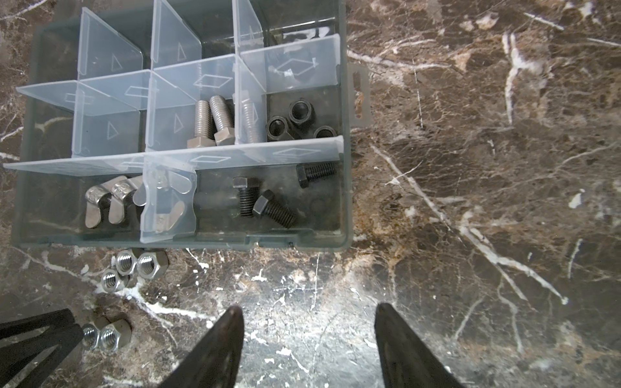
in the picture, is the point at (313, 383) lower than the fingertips yes
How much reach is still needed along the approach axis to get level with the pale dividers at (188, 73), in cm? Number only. 13.1
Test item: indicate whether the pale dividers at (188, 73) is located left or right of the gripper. left
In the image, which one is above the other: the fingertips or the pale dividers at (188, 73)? the pale dividers at (188, 73)
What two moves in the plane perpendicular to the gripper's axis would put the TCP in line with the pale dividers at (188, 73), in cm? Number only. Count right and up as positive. -9.4, 8.8
